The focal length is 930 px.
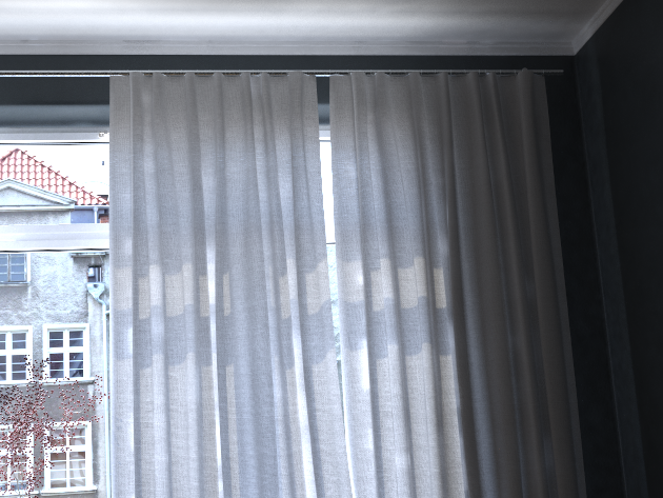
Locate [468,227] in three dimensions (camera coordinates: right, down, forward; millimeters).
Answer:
(562, -85, 3843)

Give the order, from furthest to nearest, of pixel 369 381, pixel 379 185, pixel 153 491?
pixel 379 185 > pixel 369 381 > pixel 153 491

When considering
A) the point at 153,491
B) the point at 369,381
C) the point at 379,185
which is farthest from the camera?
the point at 379,185

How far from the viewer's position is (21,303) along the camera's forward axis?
3.89 meters

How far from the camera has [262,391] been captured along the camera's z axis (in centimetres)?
350

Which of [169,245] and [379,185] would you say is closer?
[169,245]

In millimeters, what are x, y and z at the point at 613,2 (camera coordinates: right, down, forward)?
(1151, -1005, 3895)

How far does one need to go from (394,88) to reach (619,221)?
1.08 meters

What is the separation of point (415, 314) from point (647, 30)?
55.0 inches

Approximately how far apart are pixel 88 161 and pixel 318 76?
107 centimetres

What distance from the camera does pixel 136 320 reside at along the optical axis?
11.5ft

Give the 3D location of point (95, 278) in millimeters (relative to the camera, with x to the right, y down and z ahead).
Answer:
(-1008, 126, 3962)

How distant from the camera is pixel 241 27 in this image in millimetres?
3950

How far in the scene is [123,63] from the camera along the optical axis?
399cm

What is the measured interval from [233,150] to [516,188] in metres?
1.19

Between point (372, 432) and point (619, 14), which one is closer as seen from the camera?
point (372, 432)

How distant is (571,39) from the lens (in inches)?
168

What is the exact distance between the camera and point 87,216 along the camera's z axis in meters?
4.02

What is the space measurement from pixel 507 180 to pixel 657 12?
0.84 metres

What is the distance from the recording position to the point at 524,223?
3.89 meters

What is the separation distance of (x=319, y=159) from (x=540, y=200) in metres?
0.92

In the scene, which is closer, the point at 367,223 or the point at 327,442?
the point at 327,442

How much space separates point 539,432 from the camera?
3609 millimetres
